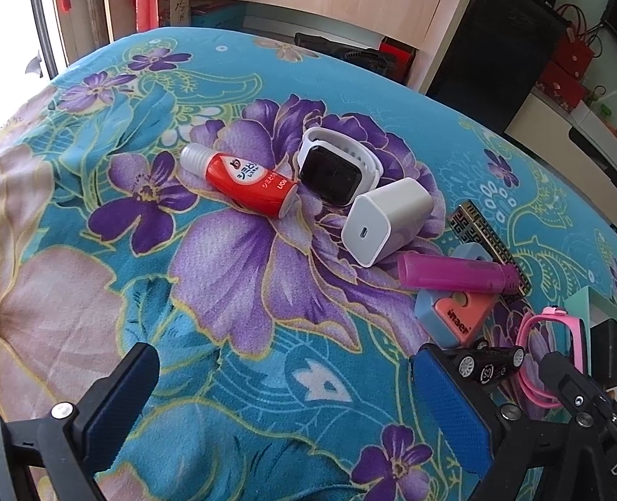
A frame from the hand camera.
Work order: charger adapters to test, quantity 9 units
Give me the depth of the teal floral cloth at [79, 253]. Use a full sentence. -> Looking through the camera, the teal floral cloth at [79, 253] is about 13.5 centimeters away.
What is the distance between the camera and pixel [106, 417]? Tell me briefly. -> The camera depth at pixel [106, 417] is 6.3 centimeters.
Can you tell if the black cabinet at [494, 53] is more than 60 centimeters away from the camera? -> Yes
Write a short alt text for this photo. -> A gripper reaches toward small items, including a smartwatch and a toy car, scattered on a blue flowery cloth.
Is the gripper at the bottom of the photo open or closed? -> Open
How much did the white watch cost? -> The photo can't show that.
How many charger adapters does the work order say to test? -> 9 units
